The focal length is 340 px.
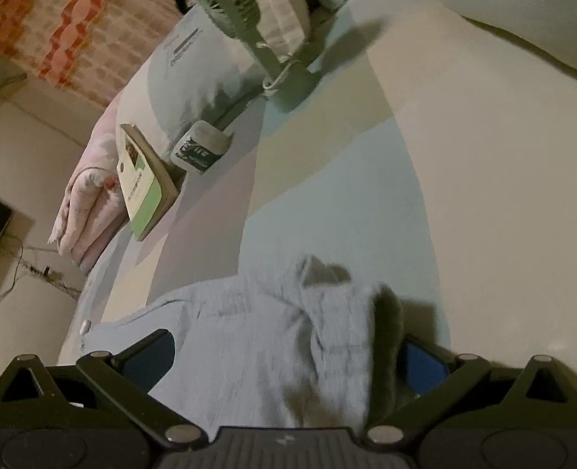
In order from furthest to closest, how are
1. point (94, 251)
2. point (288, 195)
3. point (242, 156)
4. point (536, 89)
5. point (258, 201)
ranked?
point (94, 251)
point (242, 156)
point (258, 201)
point (288, 195)
point (536, 89)

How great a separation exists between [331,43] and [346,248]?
346 millimetres

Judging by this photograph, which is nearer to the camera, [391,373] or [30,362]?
[30,362]

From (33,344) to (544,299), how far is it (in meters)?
2.344

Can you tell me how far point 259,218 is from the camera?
1.036ft

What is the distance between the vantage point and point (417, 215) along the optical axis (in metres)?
0.173

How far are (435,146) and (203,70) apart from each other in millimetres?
474

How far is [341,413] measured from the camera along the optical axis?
0.119 metres

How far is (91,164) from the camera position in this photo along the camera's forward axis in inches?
36.35

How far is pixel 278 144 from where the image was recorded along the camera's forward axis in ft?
1.214

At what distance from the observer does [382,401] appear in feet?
0.377

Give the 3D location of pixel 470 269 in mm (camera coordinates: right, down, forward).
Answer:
(79, 14, 134)

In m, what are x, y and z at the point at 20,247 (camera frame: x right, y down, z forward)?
(-1.804, 0.057, 1.787)

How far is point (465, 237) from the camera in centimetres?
14.3

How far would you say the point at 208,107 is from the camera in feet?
1.842

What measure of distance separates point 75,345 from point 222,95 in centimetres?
93.0

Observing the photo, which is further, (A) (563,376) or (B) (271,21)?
(B) (271,21)

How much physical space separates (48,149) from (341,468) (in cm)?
300.9

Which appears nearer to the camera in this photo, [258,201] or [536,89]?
[536,89]

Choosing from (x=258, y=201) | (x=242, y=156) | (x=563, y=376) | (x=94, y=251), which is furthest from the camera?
(x=94, y=251)

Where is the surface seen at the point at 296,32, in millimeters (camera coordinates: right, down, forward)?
(12, -291, 431)

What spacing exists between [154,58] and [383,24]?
0.540 meters

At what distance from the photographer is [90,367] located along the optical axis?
77 millimetres
